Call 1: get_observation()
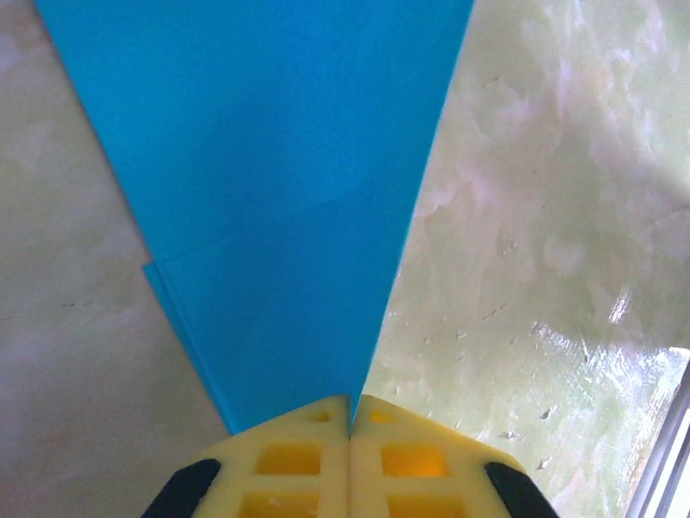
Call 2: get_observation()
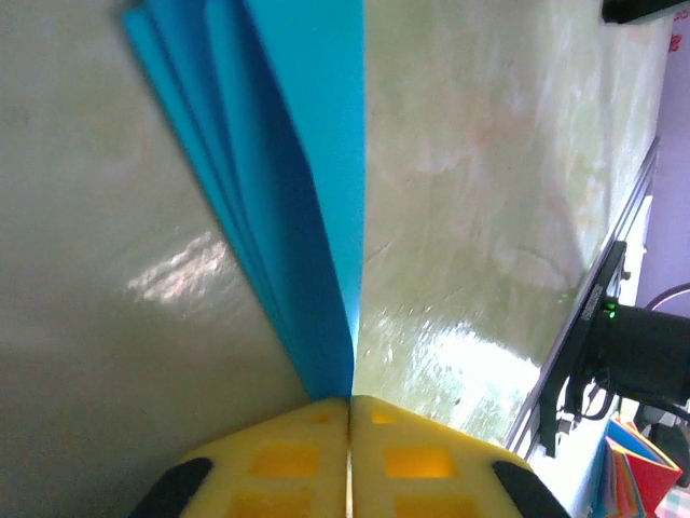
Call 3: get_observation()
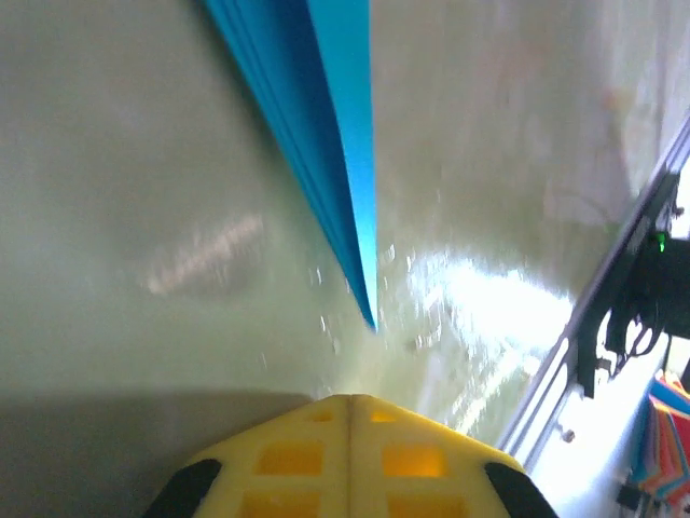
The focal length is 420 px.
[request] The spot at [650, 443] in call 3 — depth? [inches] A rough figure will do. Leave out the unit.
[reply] 23
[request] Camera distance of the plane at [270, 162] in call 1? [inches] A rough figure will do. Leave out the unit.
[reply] 4
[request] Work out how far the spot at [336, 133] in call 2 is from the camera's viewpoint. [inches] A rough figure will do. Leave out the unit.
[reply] 3
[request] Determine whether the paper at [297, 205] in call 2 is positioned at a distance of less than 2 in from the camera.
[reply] No
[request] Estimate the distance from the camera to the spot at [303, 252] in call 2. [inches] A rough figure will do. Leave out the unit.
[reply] 3
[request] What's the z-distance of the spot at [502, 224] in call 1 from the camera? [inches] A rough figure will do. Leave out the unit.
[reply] 6
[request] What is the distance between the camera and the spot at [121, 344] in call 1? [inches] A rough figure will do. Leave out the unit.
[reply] 3
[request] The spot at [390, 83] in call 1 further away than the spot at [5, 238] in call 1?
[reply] Yes
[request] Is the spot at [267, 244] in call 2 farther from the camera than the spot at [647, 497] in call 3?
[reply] No
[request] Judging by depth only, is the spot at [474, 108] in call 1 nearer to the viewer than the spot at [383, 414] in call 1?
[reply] No
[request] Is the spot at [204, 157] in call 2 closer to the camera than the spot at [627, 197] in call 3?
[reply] Yes
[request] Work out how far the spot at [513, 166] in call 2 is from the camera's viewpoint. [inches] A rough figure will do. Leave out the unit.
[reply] 6
